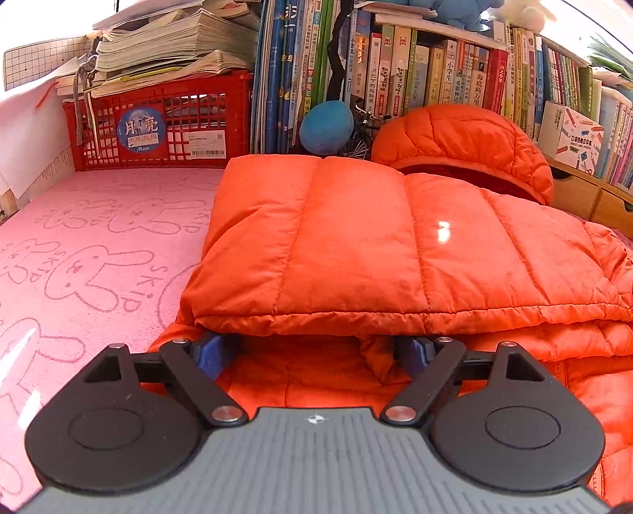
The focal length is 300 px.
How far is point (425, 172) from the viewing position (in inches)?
10.91

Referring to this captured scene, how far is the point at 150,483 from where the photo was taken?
34mm

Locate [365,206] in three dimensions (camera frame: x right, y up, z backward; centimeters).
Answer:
(2.7, 2.7, -15.6)

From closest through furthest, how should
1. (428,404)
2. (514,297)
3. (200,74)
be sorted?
1. (428,404)
2. (514,297)
3. (200,74)

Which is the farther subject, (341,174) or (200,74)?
(200,74)

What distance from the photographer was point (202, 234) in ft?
0.815

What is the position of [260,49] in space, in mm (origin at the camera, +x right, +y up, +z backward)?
(-72, 269, -313)

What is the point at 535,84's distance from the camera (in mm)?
326

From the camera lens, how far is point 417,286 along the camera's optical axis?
120mm

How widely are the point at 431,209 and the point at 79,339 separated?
0.235m

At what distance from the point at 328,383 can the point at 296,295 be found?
44 mm

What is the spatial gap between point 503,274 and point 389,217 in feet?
0.220

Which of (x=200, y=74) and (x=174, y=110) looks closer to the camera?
(x=200, y=74)

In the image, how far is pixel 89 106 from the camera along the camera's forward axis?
1.008 feet

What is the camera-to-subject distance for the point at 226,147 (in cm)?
37.8

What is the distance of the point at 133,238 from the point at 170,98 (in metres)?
0.236

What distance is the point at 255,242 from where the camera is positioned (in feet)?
0.443

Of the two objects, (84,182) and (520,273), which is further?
(84,182)

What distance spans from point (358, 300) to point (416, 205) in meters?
0.082

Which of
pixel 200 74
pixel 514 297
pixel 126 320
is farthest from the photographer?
pixel 200 74

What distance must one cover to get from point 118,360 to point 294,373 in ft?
0.253

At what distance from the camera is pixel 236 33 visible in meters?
0.315

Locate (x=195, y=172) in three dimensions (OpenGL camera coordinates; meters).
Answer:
(-0.167, 0.116, -0.377)
